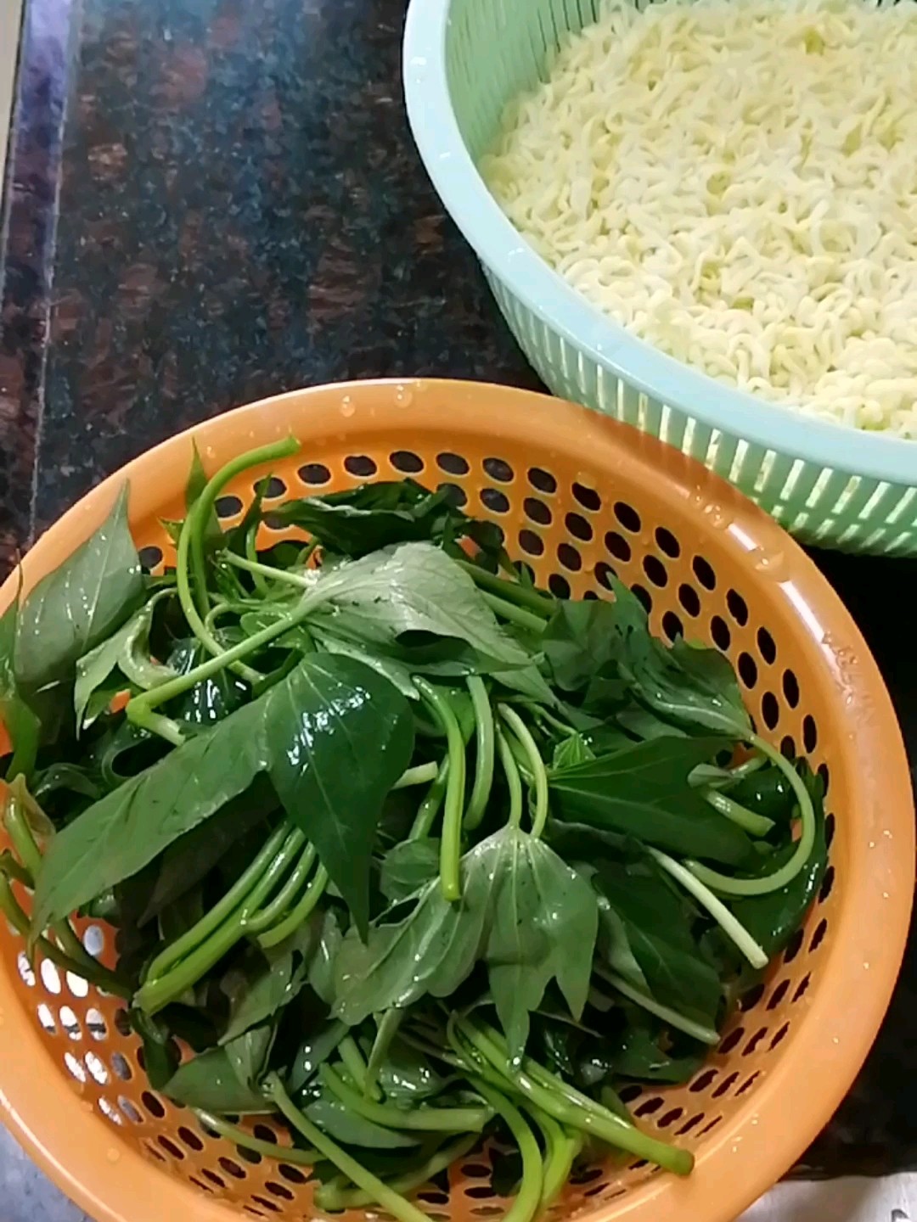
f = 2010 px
### Tell me the actual length of the sweet potato leaf seen at column 272, row 736.
(a) 234 mm (b) 108 mm
(b)

### Estimate the sweet potato leaf seen at column 272, row 736's real width, not how big it looks in the image.
(a) 34 mm (b) 9 mm (c) 65 mm (d) 18 mm
(c)

### Along the viewing direction, how far away is the green stem seen at column 574, row 1104?
(a) 568 mm (b) 359 mm (c) 227 mm
(a)

